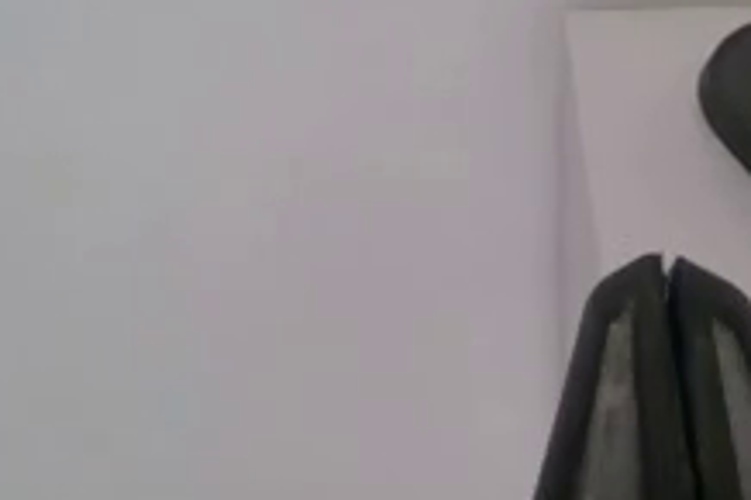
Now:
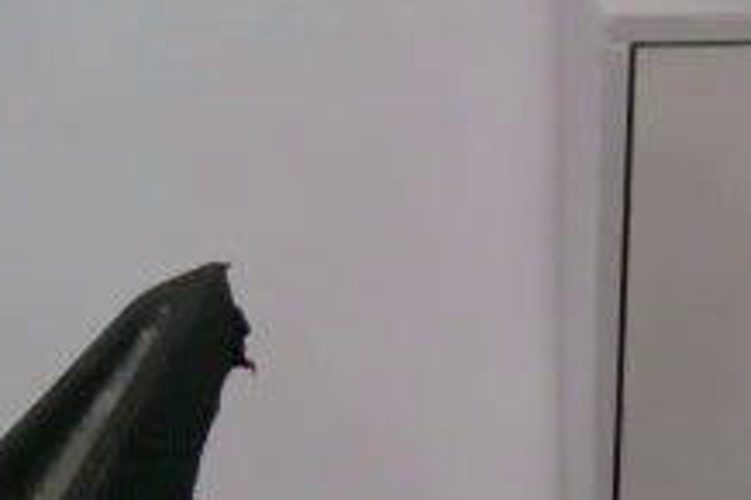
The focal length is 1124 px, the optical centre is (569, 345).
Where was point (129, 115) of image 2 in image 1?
[116, 294]
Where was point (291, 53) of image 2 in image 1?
[284, 233]
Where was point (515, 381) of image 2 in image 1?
out of view
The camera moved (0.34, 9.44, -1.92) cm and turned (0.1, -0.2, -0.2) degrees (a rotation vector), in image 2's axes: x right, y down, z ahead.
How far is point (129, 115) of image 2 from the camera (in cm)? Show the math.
Same point in image 1: (116, 294)
Lens distortion: small
Without the rotation = (116, 294) rotated by (-0.1, 0.2, 0.2) degrees = (121, 294)
Shift in y = 294 − 115 = 179 px
Pixels from centre = 294 − 345 = -51 px
Depth = (focal length × move down − pixels from centre × move ahead) / shift = (1124 × 9.44 − (-51) × (-1.92)) / 179 = (10610.56 − 97.92) / 179 = 10512.64 / 179 = 58.7 cm
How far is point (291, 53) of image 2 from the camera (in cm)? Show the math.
Same point in image 1: (284, 233)
Lens distortion: small
Without the rotation = (284, 233) rotated by (-0.1, 0.2, 0.2) degrees = (289, 234)
Shift in y = 234 − 53 = 181 px
Pixels from centre = 234 − 345 = -111 px
Depth = (focal length × move down − pixels from centre × move ahead) / shift = (1124 × 9.44 − (-111) × (-1.92)) / 181 = (10610.56 − 213.12) / 181 = 10397.44 / 181 = 57.4 cm
